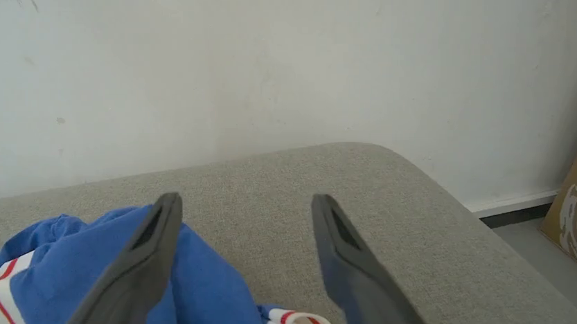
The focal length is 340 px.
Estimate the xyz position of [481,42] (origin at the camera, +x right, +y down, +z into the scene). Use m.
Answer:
(0.291, -0.182, 0.550)

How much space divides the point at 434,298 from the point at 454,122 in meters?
0.44

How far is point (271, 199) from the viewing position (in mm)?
346

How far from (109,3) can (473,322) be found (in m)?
0.48

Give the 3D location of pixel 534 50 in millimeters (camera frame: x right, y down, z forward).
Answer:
(390, -178, 583)

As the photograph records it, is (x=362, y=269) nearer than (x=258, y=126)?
Yes

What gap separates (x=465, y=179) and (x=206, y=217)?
0.57 m

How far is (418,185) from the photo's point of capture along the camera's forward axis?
1.265ft

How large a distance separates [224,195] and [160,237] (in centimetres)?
26.8

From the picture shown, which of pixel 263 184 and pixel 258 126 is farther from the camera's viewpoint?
pixel 258 126

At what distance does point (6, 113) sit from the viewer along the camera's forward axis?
0.42 m

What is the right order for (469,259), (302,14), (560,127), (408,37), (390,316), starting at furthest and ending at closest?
(560,127) > (408,37) > (302,14) > (469,259) > (390,316)

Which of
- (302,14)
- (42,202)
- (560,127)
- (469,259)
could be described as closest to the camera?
(469,259)

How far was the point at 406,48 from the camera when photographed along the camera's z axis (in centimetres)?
52.3

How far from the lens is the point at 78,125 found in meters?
0.45

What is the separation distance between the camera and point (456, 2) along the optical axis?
504 millimetres

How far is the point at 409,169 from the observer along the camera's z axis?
16.35 inches

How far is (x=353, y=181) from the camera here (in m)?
0.38

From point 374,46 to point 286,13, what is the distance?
0.462 ft

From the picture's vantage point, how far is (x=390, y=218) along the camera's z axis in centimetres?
33.2

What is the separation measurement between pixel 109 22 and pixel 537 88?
0.69 m

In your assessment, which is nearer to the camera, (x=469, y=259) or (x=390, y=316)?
(x=390, y=316)

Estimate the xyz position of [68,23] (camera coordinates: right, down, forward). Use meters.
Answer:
(-0.269, -0.170, 0.386)
